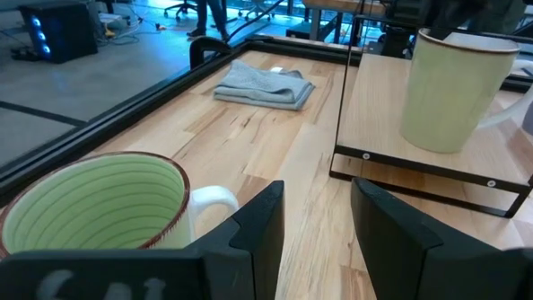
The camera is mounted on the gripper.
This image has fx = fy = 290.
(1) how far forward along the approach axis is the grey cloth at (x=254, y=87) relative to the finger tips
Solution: About 41.8 centimeters, forward only.
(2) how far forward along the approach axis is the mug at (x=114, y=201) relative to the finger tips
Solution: About 6.9 centimeters, forward only.
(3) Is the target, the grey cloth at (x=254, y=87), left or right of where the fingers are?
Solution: Left!
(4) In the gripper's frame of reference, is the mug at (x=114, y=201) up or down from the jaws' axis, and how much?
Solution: In the tool frame, the vertical correction needed to align with the mug at (x=114, y=201) is 4.7 centimeters down.
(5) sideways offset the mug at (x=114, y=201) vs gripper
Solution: Roughly 12.7 centimeters to the left for the mug at (x=114, y=201).
